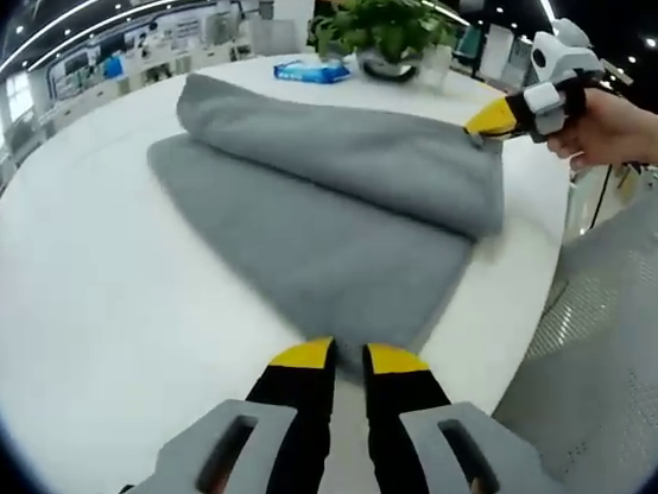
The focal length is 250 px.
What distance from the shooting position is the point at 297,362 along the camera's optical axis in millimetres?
93

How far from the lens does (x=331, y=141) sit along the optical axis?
0.205 m

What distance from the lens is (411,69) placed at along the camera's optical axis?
20.02 inches

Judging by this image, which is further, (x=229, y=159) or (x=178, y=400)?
(x=229, y=159)

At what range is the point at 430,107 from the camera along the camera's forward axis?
431 millimetres

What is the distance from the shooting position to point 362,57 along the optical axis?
490 millimetres

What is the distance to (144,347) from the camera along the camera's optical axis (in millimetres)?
111

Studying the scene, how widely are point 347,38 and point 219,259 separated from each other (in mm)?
614

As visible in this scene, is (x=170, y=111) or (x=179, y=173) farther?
(x=170, y=111)

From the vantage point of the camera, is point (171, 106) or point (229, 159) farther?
point (171, 106)

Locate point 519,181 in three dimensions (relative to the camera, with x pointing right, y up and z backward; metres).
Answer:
(0.262, 0.090, -0.267)

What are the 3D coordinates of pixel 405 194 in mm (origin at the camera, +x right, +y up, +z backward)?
(58, 40, -183)

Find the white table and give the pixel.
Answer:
[86, 296]

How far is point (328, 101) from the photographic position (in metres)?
0.385

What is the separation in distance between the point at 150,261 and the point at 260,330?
102mm

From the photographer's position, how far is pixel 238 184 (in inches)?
8.01

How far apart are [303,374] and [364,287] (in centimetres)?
6.9

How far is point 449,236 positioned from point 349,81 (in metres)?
0.527
